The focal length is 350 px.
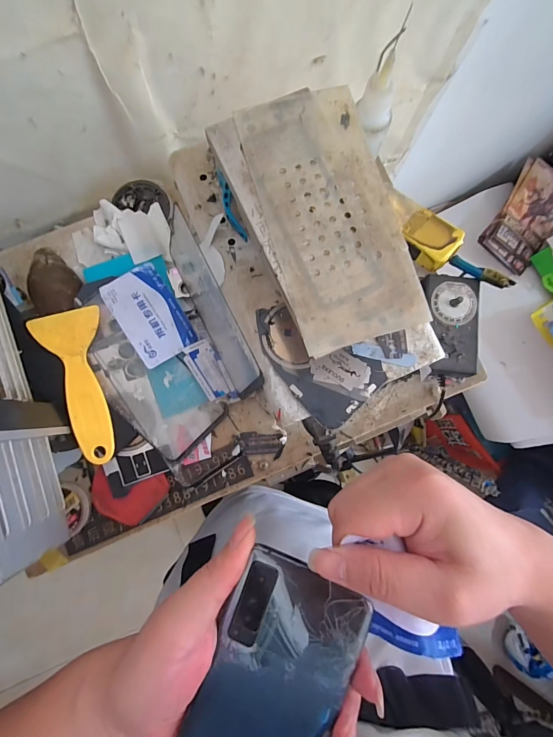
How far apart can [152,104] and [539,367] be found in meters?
0.876

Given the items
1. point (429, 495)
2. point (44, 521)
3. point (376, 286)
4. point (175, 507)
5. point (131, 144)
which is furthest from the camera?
point (131, 144)

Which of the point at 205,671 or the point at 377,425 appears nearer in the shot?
the point at 205,671

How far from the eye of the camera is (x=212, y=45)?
30.6 cm

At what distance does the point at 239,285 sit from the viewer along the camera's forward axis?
10.47 inches

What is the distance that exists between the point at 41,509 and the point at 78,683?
0.104 metres

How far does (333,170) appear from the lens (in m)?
0.220

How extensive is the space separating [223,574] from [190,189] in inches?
10.69

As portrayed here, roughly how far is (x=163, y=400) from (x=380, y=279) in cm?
21.3

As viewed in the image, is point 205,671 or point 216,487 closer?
point 205,671

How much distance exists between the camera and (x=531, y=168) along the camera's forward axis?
2.406 ft

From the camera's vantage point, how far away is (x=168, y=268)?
332mm

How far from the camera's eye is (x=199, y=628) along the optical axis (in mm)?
176

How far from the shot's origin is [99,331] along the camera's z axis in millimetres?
312

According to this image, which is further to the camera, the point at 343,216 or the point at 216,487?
the point at 216,487

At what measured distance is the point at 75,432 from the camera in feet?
0.964

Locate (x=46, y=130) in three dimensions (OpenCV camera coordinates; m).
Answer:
(-0.211, -0.218, 0.317)

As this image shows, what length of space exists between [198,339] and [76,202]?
0.794 ft

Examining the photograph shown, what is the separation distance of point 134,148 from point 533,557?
0.474 metres

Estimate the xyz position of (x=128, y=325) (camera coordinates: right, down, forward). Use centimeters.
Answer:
(-13.0, -3.8, 30.5)

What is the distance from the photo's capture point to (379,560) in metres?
0.169

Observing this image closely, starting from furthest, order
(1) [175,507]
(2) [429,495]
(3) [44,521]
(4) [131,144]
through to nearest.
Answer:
(4) [131,144]
(1) [175,507]
(3) [44,521]
(2) [429,495]

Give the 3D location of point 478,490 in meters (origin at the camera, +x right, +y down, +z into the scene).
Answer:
(0.541, 0.327, 0.928)
